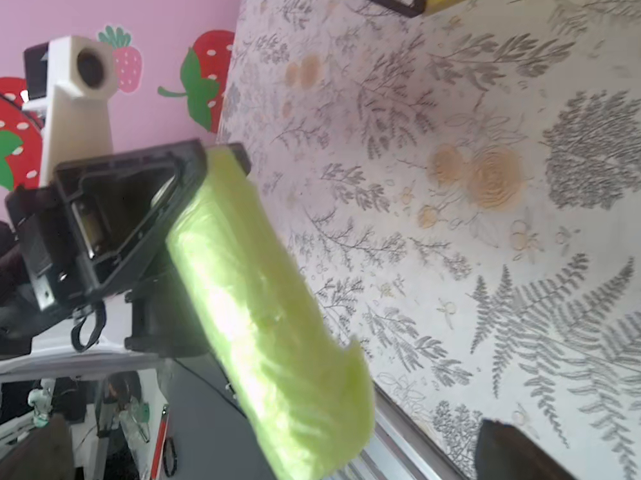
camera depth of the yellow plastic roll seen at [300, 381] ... 17 cm
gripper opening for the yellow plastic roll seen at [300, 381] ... 5 cm
